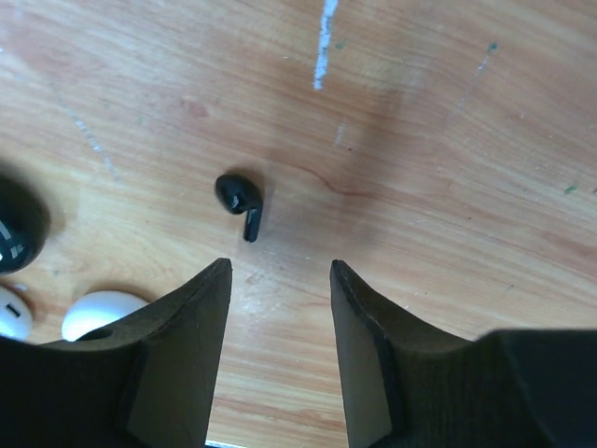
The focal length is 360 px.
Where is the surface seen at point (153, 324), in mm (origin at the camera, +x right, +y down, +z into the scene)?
(-32, 23, 82)

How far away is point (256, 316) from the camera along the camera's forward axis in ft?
0.622

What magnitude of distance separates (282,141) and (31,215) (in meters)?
0.105

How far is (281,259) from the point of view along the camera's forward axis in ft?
0.542

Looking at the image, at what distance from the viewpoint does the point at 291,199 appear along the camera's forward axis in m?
0.145

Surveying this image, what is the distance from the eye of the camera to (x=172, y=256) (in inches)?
6.52

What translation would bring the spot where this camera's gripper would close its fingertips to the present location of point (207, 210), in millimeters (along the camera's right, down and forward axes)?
(-30, -24, 1)

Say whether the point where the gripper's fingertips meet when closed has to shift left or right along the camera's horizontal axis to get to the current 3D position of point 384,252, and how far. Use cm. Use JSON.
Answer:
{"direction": "right", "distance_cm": 4.6}

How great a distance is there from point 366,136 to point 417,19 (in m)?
0.039

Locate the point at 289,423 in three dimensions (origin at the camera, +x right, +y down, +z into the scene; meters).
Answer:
(-0.004, 0.145, 0.260)

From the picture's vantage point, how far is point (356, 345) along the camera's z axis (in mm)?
92

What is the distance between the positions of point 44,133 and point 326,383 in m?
0.198

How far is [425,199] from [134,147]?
11.3 cm

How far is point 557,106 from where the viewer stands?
119mm

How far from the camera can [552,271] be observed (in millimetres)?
164

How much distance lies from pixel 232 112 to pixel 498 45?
0.086 m

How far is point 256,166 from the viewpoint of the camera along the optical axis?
0.137 metres

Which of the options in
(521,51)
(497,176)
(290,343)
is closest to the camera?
(521,51)

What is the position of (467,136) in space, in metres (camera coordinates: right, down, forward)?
(0.060, -0.030, 0.127)

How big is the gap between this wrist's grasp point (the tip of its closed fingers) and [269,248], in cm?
1.5

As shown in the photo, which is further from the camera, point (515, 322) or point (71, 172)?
point (515, 322)

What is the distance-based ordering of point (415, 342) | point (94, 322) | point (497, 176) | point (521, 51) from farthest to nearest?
point (94, 322)
point (497, 176)
point (521, 51)
point (415, 342)

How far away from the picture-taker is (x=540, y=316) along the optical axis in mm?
182

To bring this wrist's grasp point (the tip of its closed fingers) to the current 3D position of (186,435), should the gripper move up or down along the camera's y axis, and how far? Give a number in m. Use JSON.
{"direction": "down", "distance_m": 0.033}

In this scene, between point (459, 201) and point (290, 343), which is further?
point (290, 343)

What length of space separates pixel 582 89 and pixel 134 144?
0.153 metres

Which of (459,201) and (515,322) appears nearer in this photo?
(459,201)
